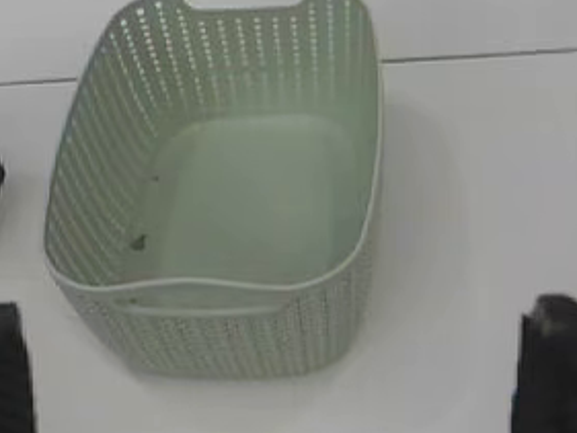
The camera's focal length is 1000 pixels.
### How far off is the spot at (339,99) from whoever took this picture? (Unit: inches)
Seen from the camera, the spot at (339,99) lies at a depth of 23.3 inches.

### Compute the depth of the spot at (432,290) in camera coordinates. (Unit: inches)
The range from the camera to the spot at (432,290) is 20.6 inches.

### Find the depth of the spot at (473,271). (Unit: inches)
The spot at (473,271) lies at roughly 20.8 inches from the camera.

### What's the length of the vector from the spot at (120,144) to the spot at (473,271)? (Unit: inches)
The spot at (120,144) and the spot at (473,271) sit about 8.0 inches from each other.

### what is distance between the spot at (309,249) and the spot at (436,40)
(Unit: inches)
A string stretched from the spot at (309,249) to the spot at (436,40) would measure 7.2 inches.

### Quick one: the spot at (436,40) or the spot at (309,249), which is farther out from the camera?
Of the spot at (309,249) and the spot at (436,40), the one sitting further away is the spot at (436,40).

